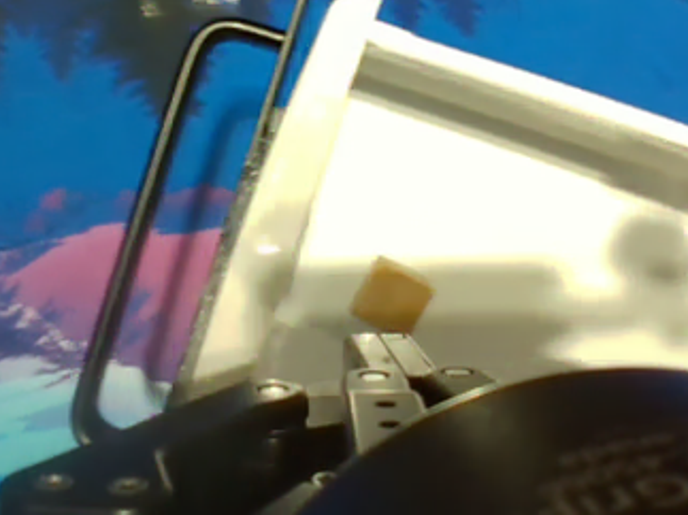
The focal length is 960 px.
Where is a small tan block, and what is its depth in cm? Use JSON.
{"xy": [390, 294], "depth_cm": 31.1}
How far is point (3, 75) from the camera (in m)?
0.43
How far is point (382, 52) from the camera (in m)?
0.25
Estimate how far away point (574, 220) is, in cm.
32.3
